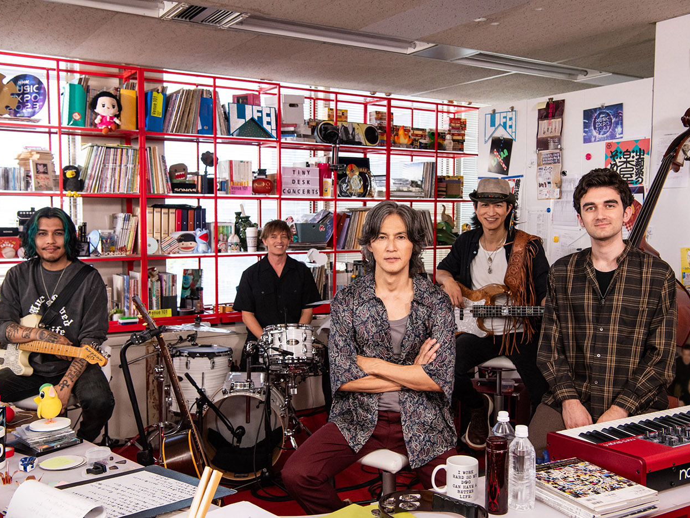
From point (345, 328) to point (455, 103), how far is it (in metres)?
4.89

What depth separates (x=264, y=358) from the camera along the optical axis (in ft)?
12.0

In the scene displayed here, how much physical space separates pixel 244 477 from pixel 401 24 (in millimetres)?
2823

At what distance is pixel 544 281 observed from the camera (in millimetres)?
3430

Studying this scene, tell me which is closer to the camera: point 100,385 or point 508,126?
point 100,385

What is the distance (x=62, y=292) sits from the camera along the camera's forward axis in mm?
3419

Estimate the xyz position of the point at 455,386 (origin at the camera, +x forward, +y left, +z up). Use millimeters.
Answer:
(3600, -647, -746)

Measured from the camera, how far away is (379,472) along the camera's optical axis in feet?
12.1

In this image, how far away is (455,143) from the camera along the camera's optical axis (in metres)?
5.90

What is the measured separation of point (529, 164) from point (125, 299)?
301cm

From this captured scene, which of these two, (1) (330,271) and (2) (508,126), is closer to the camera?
(2) (508,126)

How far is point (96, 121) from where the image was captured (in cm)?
424

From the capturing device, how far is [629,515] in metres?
1.50

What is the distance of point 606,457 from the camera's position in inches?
68.0

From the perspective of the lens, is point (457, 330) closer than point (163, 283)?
Yes

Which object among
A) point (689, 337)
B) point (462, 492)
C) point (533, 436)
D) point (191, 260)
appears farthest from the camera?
point (191, 260)

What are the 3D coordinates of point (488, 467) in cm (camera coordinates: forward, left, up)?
(158, -37, -54)

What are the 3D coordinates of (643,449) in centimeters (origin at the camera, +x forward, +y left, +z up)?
(171, -84, -53)

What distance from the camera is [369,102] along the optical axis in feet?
18.6

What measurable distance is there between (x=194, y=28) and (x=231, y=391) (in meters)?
2.20

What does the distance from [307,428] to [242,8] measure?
2694 millimetres

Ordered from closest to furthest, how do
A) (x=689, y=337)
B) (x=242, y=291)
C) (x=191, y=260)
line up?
1. (x=689, y=337)
2. (x=242, y=291)
3. (x=191, y=260)

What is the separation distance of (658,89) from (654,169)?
0.45m
